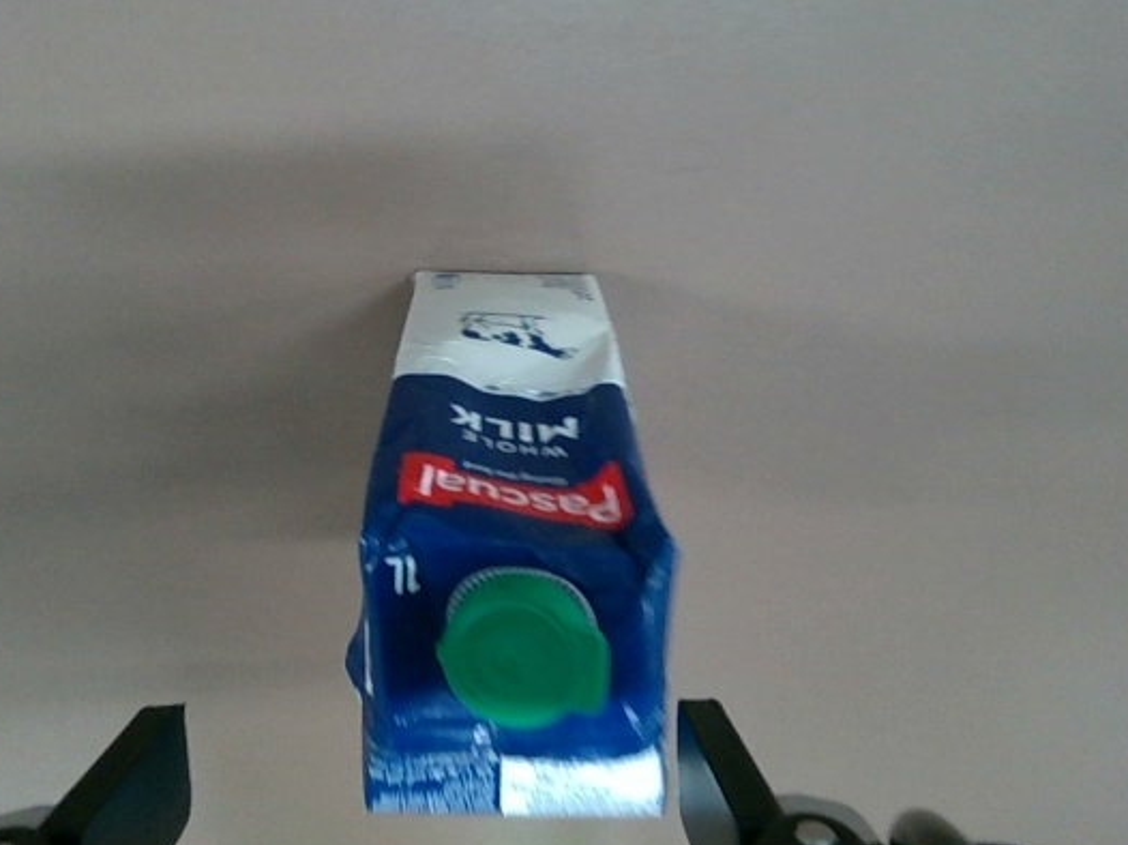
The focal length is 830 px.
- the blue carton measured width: 7.0 centimetres
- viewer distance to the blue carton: 17.3 centimetres
